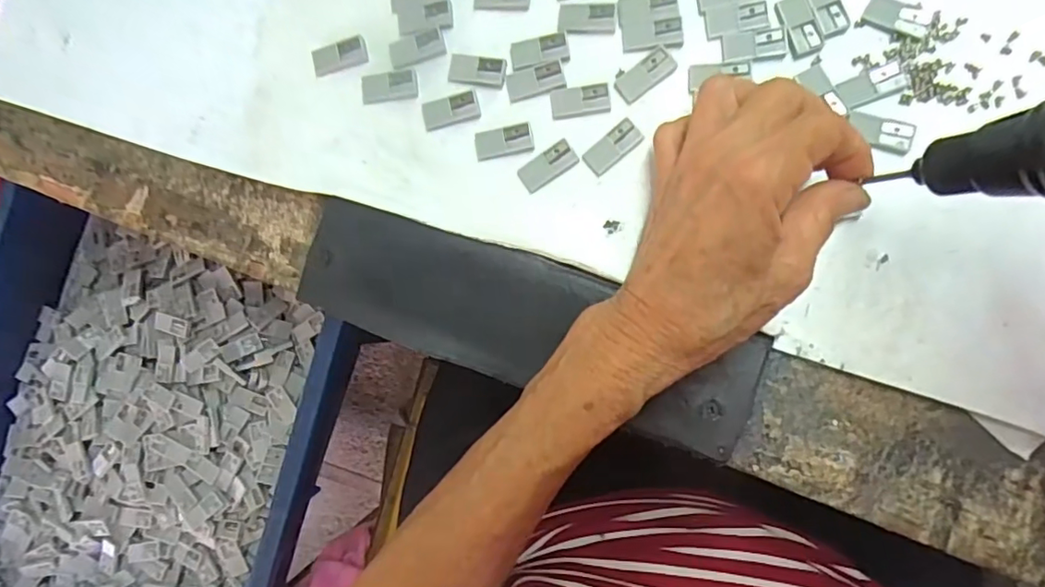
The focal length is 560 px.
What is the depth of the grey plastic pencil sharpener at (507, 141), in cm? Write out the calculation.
Opposite edges: (474, 147), (532, 136)
True span ~ 2.8 cm
Span in pixels = sqrt((532 - 474)**2 + (147 - 136)**2) = 59 px
Distance from the camera = focal length * true span / span in pixels = 560 * 2.8 / 59 = 26.6 cm
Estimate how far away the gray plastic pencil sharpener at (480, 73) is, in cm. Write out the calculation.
Opposite edges: (449, 67), (505, 74)
True span ~ 2.8 cm
Span in pixels = sqrt((505 - 449)**2 + (74 - 67)**2) = 56 px
Distance from the camera = focal length * true span / span in pixels = 560 * 2.8 / 56 = 28.0 cm
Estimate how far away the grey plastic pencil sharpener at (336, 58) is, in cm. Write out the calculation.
Opposite edges: (313, 63), (366, 47)
True span ~ 2.8 cm
Span in pixels = sqrt((366 - 313)**2 + (63 - 47)**2) = 55 px
Distance from the camera = focal length * true span / span in pixels = 560 * 2.8 / 55 = 28.5 cm
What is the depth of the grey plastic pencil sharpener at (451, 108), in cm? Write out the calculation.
Opposite edges: (423, 118), (478, 103)
True span ~ 2.8 cm
Span in pixels = sqrt((478 - 423)**2 + (118 - 103)**2) = 57 px
Distance from the camera = focal length * true span / span in pixels = 560 * 2.8 / 57 = 27.5 cm
